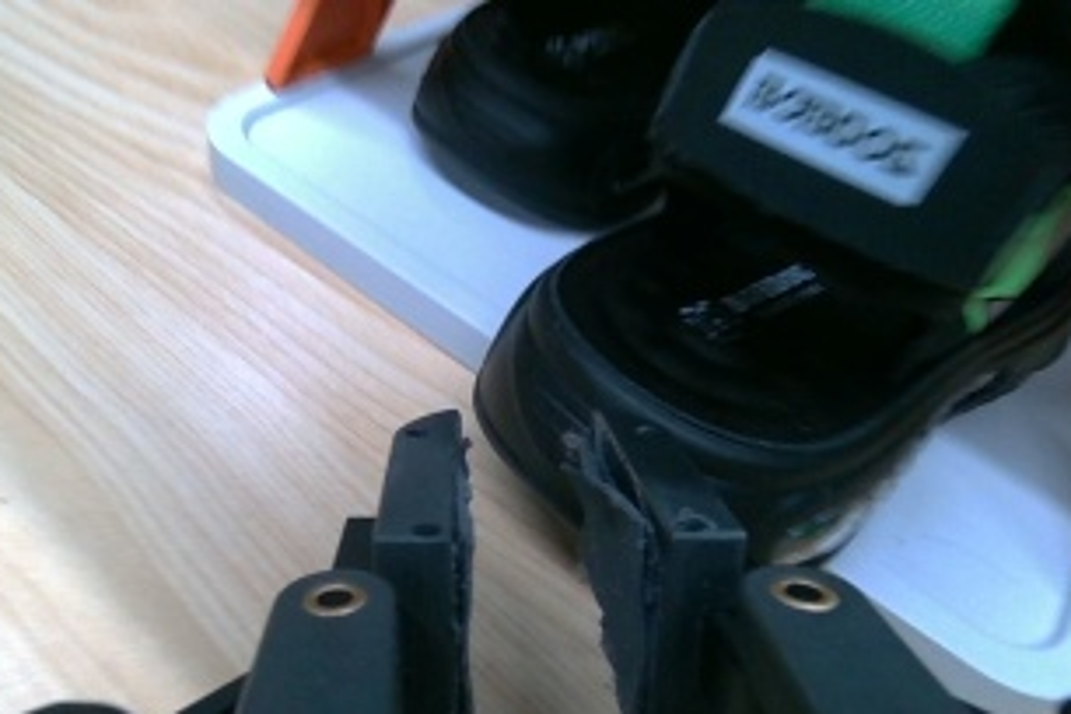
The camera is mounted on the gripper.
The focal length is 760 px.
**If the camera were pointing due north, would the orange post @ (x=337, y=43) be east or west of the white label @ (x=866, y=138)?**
west

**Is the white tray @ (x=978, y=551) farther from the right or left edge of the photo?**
left

